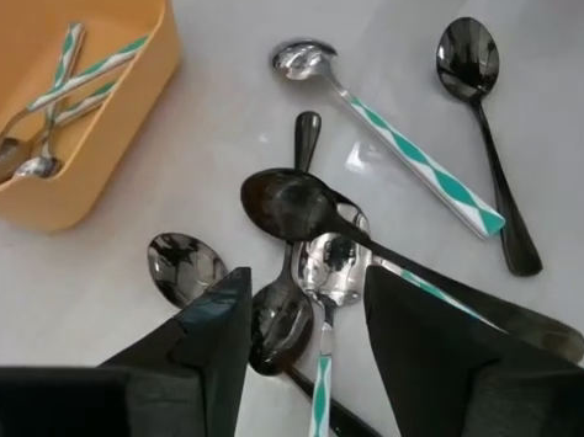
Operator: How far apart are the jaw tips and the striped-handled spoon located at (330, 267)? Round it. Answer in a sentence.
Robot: The separation between the fingertips and the striped-handled spoon located at (330, 267) measures 13 cm.
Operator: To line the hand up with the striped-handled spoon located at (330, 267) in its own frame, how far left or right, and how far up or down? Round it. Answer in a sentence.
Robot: The sideways and vertical offset from the gripper's axis to the striped-handled spoon located at (330, 267) is 3 cm right and 5 cm down.
